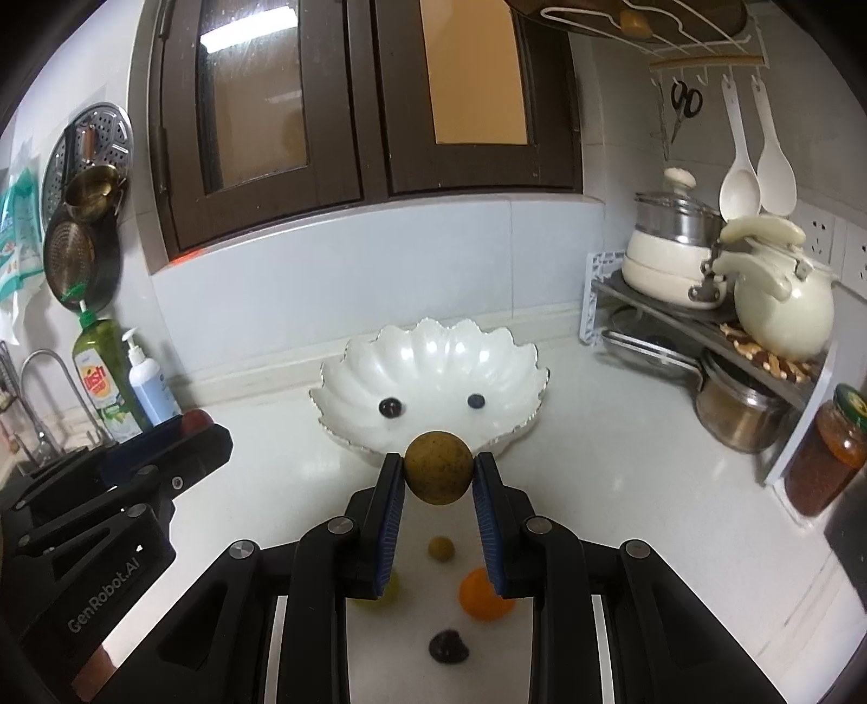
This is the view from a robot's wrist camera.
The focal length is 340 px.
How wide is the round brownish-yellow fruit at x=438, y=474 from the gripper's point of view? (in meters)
about 0.027 m
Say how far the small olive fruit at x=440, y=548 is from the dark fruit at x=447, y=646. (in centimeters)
about 9.1 cm
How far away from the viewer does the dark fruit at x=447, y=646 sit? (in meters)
about 0.179 m
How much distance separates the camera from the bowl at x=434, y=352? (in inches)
about 20.1 in
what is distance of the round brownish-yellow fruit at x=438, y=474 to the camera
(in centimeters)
about 11.1 cm
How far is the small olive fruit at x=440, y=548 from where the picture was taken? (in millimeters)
about 258 mm
